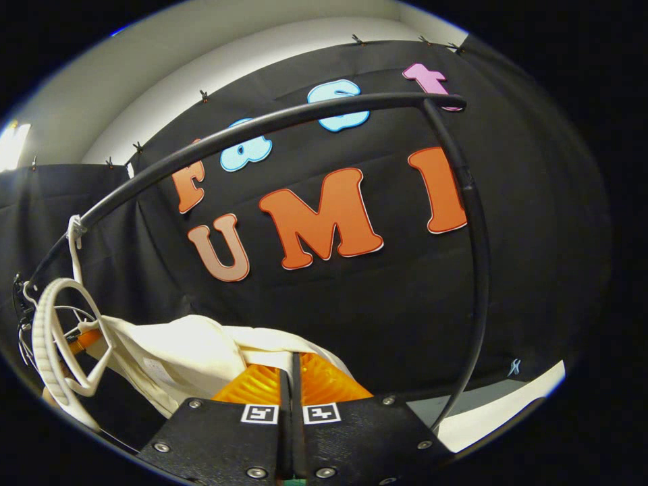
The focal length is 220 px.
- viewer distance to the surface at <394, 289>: 27.2 inches.
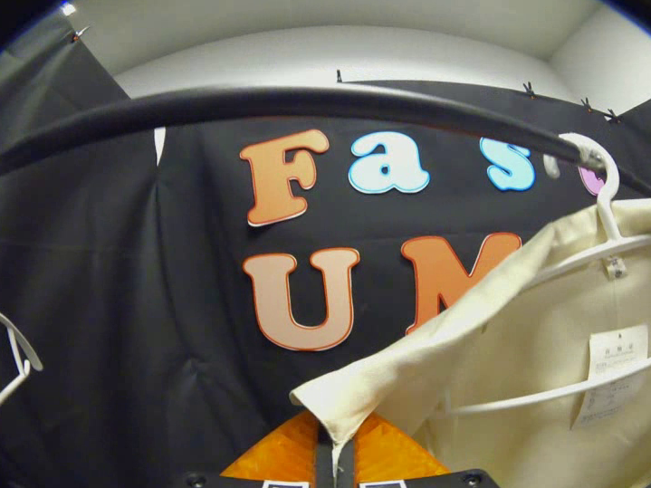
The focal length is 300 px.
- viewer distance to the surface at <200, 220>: 34.0 inches.
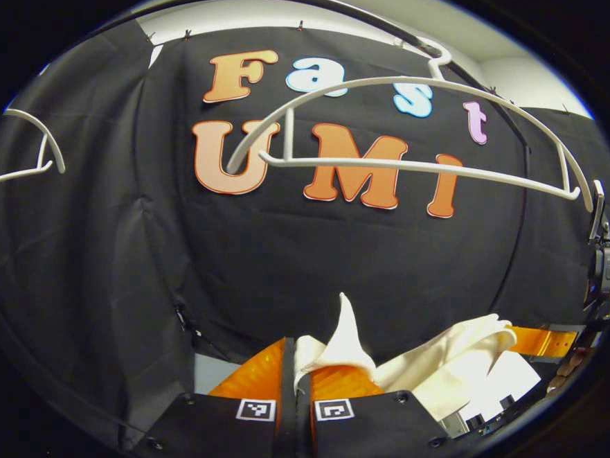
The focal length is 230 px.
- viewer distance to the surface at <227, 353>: 39.4 inches.
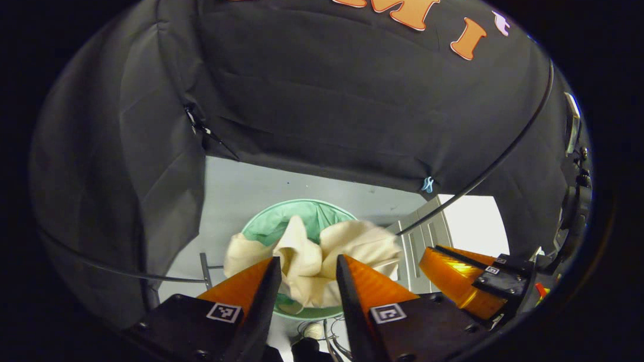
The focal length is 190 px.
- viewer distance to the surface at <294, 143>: 34.9 inches.
